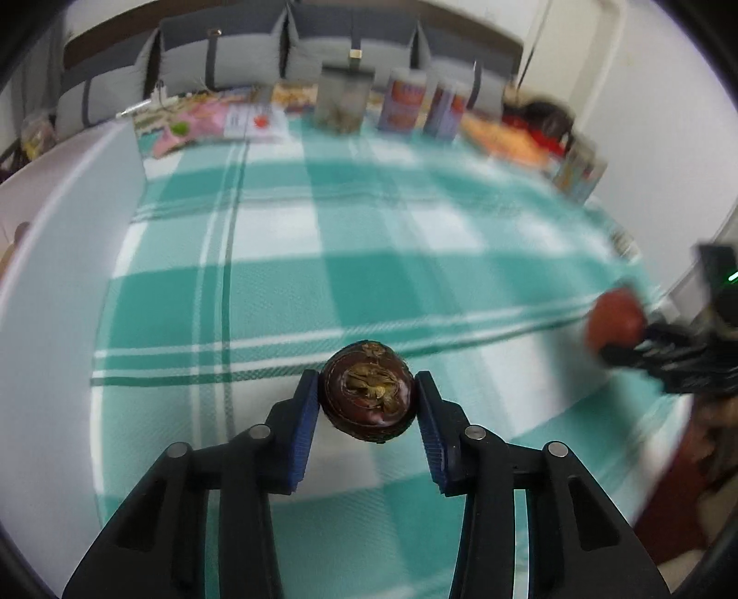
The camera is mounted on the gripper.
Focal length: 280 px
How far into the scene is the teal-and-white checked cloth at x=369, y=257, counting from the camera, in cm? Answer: 23.6 centimeters
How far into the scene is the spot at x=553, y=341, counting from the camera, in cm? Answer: 22.1 centimeters
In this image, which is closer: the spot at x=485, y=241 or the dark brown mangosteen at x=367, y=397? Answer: the dark brown mangosteen at x=367, y=397
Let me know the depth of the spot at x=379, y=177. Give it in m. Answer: 0.322 meters
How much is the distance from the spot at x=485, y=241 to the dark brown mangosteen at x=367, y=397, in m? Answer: 0.247 meters
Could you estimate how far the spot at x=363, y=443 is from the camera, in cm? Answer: 15.0 centimeters
